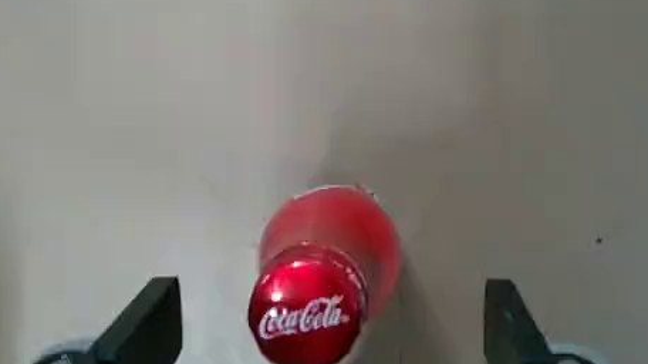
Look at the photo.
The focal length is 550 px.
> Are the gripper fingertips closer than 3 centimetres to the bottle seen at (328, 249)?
yep
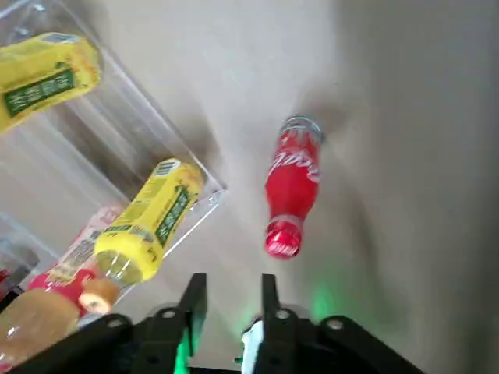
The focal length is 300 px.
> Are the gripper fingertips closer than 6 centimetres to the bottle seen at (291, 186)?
nope
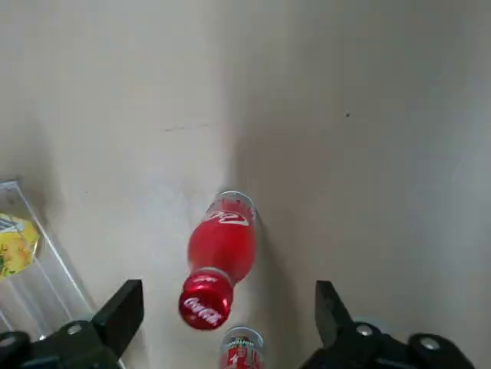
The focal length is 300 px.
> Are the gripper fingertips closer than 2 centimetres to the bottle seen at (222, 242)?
nope
